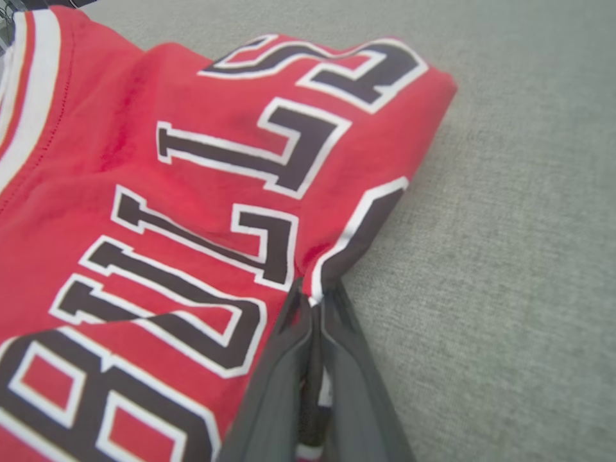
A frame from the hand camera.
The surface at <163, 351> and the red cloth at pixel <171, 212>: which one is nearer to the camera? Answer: The surface at <163, 351>
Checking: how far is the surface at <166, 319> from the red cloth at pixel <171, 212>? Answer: About 3.8 cm
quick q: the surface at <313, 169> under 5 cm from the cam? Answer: No
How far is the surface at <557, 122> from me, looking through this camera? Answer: About 10.9 cm
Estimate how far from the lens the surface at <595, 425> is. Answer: About 6.5 cm
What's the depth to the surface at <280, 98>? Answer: About 9.1 cm
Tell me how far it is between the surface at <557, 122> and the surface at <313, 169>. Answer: About 8.9 cm
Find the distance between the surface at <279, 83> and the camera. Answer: About 9.3 cm
